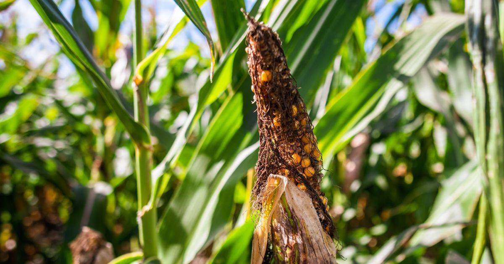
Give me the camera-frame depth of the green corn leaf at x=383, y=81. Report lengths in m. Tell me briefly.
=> It's about 0.484 metres away.
